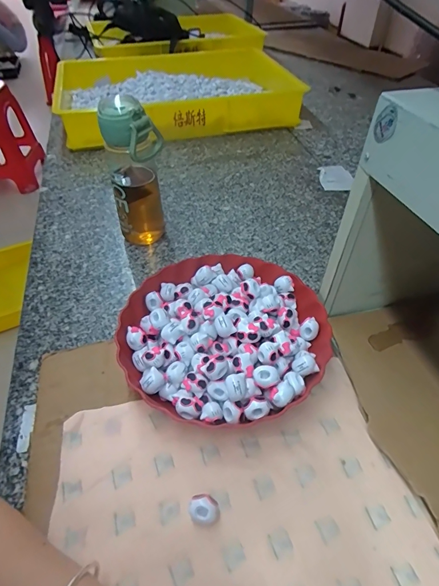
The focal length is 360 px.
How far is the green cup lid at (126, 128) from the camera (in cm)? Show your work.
Endpoints: (132, 97), (133, 161)
Physical span ~ 8.7 cm
Span in pixels = sqrt((133 - 132)**2 + (161 - 97)**2) = 64 px
Distance = focal length * physical span / span in pixels = 360 * 8.7 / 64 = 48.9 cm
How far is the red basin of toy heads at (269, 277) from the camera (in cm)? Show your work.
Endpoints: (115, 338), (331, 338)
Physical span ~ 26.2 cm
Span in pixels = 331 - 115 = 216 px
Distance = focal length * physical span / span in pixels = 360 * 26.2 / 216 = 43.7 cm
